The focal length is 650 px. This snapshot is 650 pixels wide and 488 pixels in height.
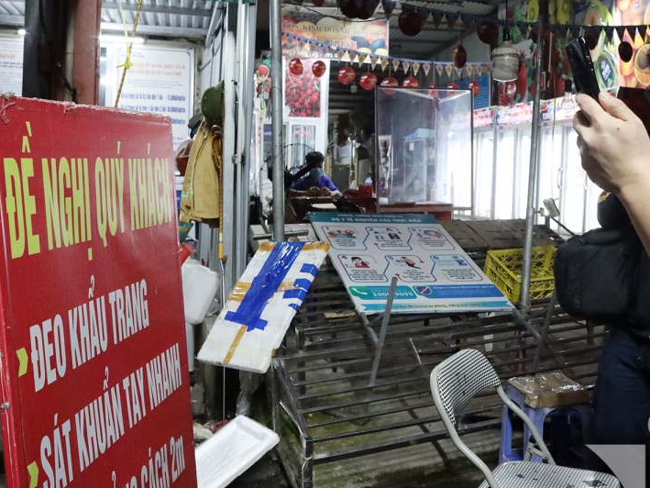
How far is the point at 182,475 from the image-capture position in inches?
102

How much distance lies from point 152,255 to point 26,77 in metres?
1.37

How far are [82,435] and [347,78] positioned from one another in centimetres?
1068

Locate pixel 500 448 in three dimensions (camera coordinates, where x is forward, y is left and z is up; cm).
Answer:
(385, -104, -121)

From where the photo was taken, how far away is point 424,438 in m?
4.05

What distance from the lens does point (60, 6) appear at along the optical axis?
380 cm

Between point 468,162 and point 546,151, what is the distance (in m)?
2.84

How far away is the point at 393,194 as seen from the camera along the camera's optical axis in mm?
10458

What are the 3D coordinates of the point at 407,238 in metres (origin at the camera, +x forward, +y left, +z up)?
(5.55, -0.71, 0.05)

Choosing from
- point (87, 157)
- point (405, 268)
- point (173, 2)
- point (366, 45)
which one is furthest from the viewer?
point (366, 45)

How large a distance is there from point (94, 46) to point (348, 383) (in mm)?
3143

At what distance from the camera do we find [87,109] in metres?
2.06

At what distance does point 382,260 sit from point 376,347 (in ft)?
2.78

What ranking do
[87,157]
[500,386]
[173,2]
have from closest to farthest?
[87,157], [500,386], [173,2]

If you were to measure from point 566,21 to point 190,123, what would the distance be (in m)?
7.57

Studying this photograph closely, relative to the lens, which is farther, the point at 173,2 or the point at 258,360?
the point at 173,2

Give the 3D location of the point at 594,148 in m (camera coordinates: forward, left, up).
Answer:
(1.05, -0.45, 0.16)

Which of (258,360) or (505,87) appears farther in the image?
(505,87)

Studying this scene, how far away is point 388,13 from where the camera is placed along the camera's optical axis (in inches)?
312

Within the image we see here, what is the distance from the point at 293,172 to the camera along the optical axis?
442 inches

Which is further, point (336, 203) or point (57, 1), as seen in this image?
point (336, 203)

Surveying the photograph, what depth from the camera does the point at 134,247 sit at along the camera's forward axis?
2.33m

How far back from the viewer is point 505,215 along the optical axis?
566 inches
